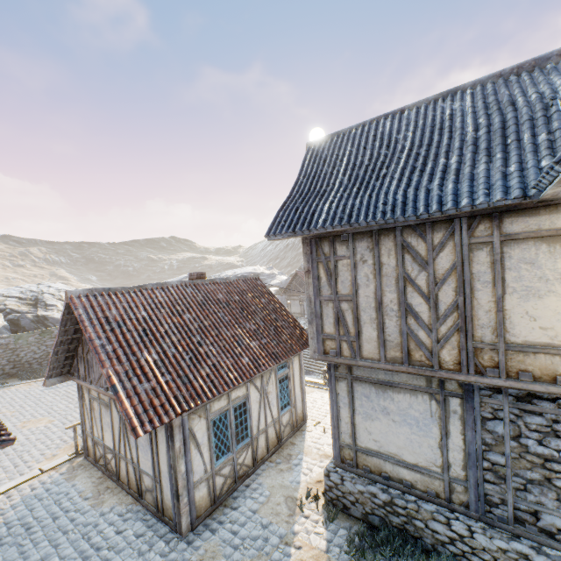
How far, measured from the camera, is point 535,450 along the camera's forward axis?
16.3 feet

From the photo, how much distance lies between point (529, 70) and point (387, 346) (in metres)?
6.27

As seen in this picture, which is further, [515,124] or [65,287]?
[65,287]

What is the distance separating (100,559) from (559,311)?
1033 cm

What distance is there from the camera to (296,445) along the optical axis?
9.88m

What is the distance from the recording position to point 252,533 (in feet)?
21.9

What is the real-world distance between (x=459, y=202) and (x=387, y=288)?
6.49 feet

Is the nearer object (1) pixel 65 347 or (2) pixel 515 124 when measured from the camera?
(2) pixel 515 124

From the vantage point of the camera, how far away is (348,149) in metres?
7.35

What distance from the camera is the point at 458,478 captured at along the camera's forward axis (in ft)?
18.7

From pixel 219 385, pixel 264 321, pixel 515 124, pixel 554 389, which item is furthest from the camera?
pixel 264 321

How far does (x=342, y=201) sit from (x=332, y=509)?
7542mm

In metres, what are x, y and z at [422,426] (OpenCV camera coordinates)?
(3.05, 3.14, 6.04)

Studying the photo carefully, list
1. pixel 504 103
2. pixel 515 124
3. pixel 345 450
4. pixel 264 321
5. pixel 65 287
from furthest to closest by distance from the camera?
pixel 65 287
pixel 264 321
pixel 345 450
pixel 504 103
pixel 515 124

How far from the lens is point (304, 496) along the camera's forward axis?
765 centimetres

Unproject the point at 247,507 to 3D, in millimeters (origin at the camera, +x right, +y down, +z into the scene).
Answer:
(-869, 6016, 7418)

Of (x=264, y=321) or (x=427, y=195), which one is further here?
(x=264, y=321)

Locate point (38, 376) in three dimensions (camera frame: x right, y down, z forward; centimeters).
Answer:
(-1667, 660, 1930)

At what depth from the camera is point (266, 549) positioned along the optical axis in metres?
6.29

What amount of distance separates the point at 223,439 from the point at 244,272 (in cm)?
4419

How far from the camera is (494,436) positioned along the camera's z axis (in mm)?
5301

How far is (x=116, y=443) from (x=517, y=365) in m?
10.3

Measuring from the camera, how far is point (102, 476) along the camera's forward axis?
904cm
